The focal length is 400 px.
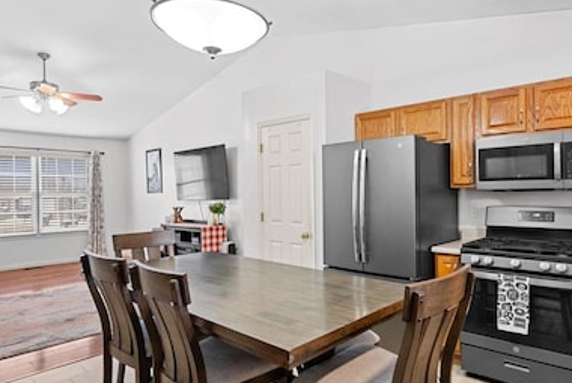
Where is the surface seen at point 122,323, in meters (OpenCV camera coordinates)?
(-0.78, 0.64, 2.02)

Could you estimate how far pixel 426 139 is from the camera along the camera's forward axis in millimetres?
3166

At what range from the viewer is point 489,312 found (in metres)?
2.57

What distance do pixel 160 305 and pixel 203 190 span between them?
4.30m

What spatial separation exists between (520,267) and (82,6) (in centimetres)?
439

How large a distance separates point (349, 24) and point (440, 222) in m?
2.10

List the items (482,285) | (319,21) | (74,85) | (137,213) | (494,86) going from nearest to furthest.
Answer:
(482,285) → (494,86) → (319,21) → (74,85) → (137,213)

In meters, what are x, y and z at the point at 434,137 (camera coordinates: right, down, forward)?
(1.27, -0.45, 3.25)

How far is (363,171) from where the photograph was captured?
3.16 meters

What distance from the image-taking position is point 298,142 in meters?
4.00

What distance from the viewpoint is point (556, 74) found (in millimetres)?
2838

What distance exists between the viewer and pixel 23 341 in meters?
3.90

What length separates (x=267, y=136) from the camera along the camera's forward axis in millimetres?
4372

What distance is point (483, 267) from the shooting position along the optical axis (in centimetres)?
258

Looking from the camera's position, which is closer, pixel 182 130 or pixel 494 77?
pixel 494 77

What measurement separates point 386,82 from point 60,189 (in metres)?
6.80

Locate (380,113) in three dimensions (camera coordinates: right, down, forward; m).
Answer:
(0.90, -0.73, 3.66)

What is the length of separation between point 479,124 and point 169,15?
2.40 m

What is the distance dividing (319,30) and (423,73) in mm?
1237

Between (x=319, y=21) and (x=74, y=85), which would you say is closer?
(x=319, y=21)

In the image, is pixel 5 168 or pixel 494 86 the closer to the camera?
pixel 494 86

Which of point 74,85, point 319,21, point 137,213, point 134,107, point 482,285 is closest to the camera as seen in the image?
point 482,285

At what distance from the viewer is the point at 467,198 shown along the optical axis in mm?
3310
